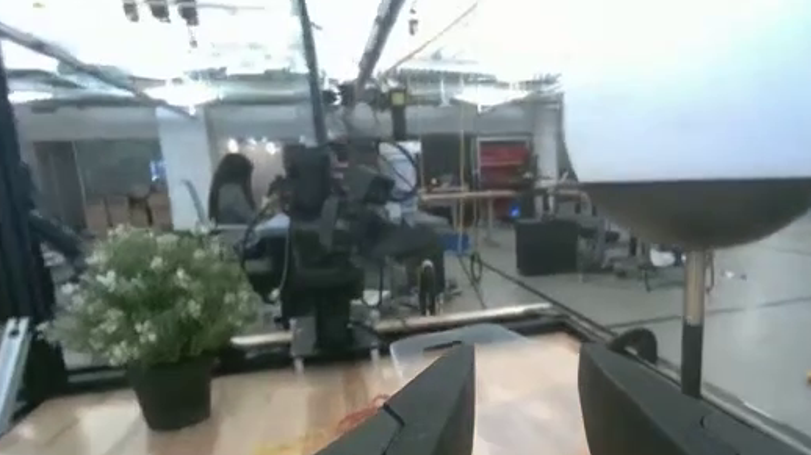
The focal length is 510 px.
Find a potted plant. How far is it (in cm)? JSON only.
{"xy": [155, 308], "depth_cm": 49.5}
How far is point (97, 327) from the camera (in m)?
0.475
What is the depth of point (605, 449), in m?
0.090
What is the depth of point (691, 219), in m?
0.337
